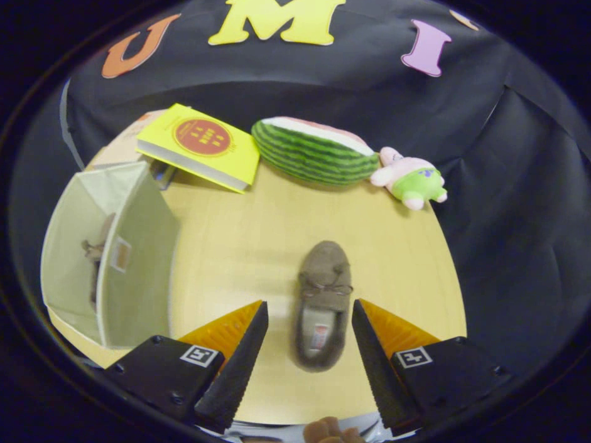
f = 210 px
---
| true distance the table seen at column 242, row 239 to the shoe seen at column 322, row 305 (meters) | 0.200 |
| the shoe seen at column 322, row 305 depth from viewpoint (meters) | 0.240 |
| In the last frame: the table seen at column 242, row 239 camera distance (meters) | 0.365 |
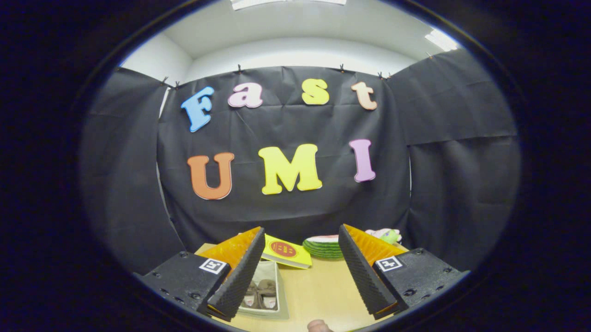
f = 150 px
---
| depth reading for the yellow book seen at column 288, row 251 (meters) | 0.606 |
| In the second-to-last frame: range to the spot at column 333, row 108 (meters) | 0.566 |
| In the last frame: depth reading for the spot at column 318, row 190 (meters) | 0.903 |
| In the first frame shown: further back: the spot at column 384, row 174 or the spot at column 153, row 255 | spot at column 384, row 174 |
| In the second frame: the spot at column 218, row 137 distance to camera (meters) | 0.865 |
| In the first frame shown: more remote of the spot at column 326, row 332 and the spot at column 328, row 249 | spot at column 328, row 249 |
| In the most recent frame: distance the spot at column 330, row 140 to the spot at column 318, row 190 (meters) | 0.373 |
